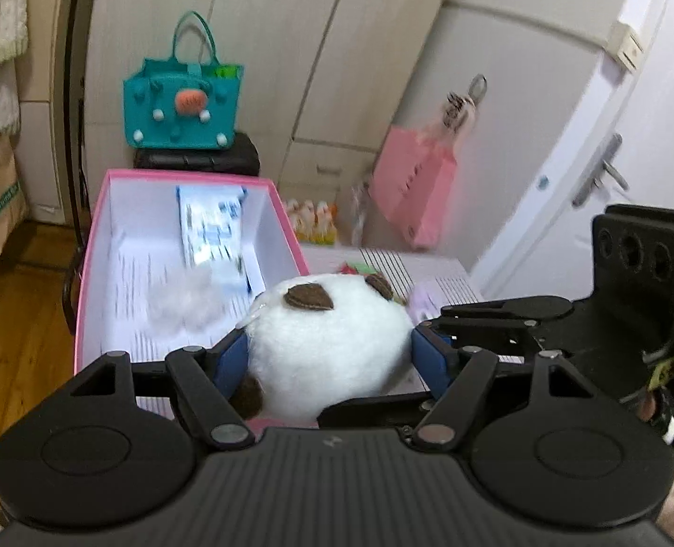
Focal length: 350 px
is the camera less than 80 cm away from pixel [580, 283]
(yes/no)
No.

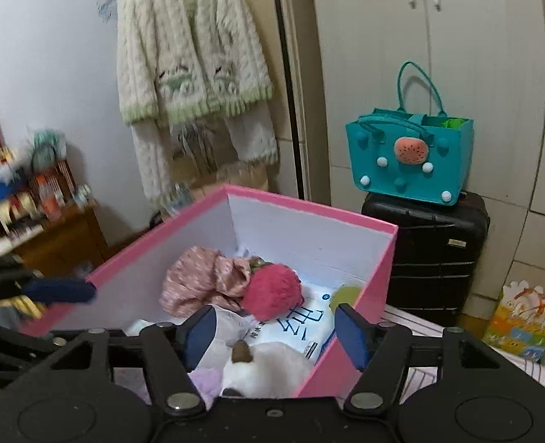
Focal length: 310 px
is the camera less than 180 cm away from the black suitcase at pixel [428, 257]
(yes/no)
Yes.

